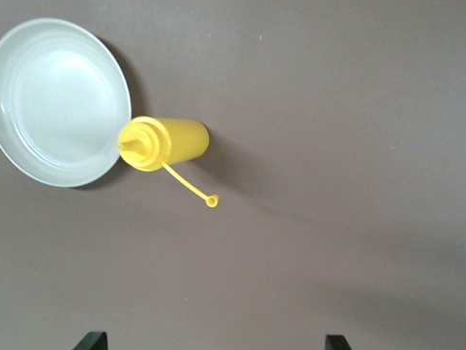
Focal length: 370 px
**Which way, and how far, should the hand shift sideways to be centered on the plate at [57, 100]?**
left 0.223 m

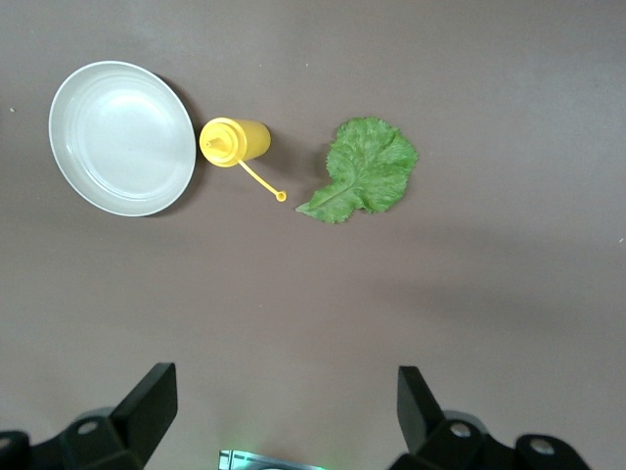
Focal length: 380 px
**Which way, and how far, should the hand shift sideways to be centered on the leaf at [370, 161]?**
right 0.085 m

